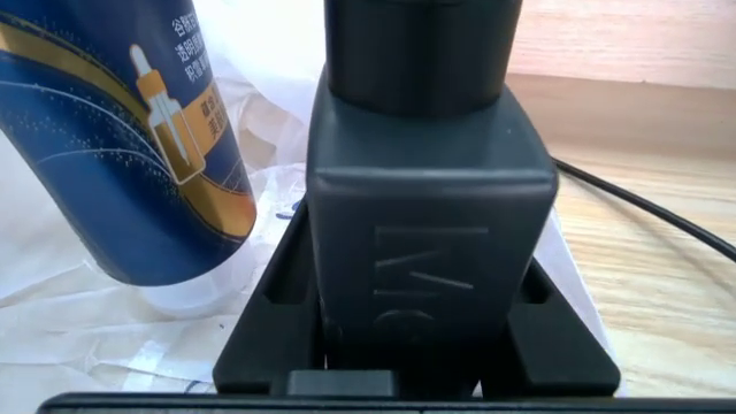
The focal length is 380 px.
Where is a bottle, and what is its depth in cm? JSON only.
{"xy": [116, 125], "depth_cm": 8.3}
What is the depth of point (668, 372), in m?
0.121
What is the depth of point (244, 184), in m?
0.131
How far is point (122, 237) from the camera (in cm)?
9.7
